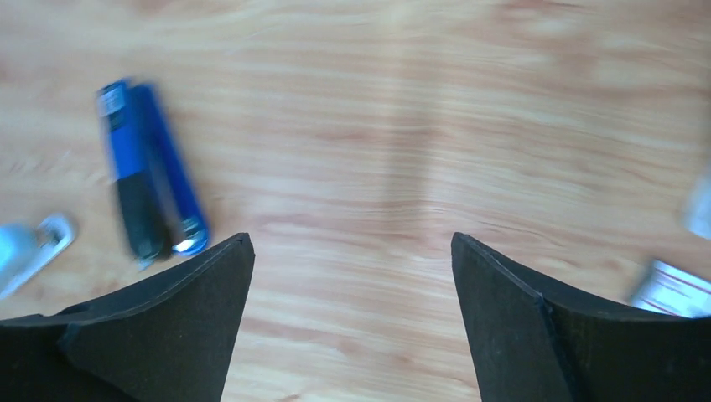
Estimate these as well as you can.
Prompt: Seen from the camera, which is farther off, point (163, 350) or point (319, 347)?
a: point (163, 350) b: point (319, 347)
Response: b

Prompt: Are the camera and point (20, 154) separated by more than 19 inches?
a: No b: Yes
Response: a

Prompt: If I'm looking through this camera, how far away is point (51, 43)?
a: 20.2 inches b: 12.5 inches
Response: b

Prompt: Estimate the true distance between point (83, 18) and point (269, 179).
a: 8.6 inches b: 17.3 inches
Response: a

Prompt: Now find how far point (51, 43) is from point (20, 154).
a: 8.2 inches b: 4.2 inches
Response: b

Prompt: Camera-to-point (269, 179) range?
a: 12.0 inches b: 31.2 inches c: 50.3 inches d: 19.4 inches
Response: a

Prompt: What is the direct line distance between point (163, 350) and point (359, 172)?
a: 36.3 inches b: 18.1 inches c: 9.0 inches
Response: c

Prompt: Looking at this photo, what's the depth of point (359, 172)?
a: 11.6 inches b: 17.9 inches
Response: a

